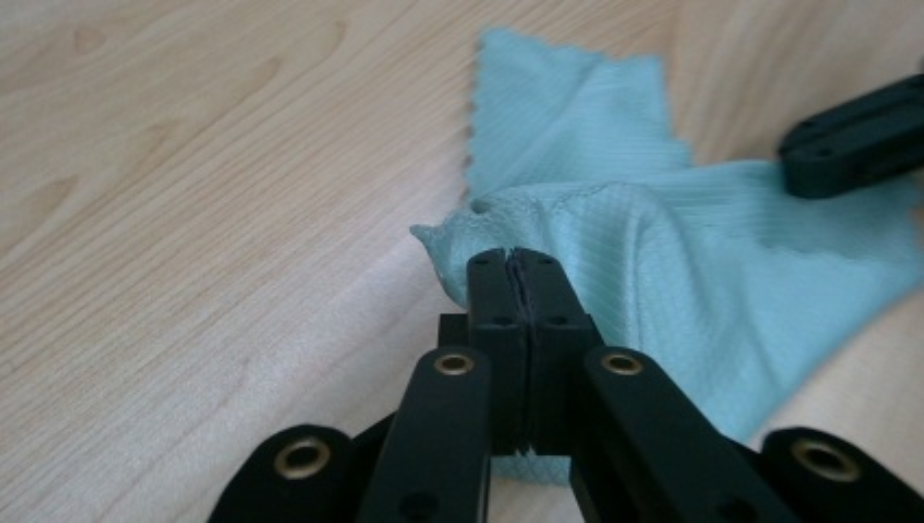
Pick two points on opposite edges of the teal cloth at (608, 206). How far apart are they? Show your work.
Real span ≈ 14.5 cm
Opposite edges: (471, 141), (860, 327)
Span in pixels = sqrt((860 - 471)^2 + (327 - 141)^2) = 431 px
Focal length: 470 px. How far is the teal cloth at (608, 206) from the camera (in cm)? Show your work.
Depth = focal length * real span / span in pixels = 470 * 14.5 / 431 = 15.8 cm
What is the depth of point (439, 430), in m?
0.057
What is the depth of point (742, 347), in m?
0.130
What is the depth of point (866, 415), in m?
0.141
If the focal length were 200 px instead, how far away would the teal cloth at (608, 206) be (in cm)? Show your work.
Depth = focal length * real span / span in pixels = 200 * 14.5 / 431 = 6.7 cm
